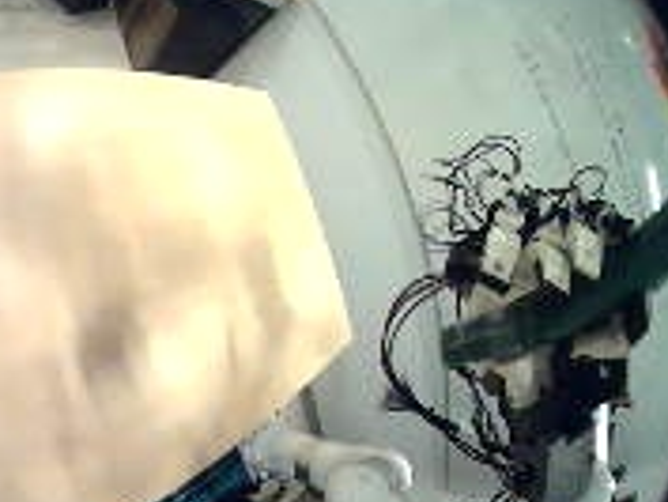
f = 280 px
depth difference (point (284, 58) farther than point (345, 458)) (centimetres):
76.6
depth at point (303, 235) (centimetres):
73.9
point (266, 364) to point (266, 239) dist (centimetres):
26.7
point (345, 390) distance to camera (centimetres):
146.1
point (303, 284) depth (from camera) (centimetres):
69.6
point (266, 364) camera distance (centimetres):
53.5
range to point (266, 239) (centimetres):
61.2
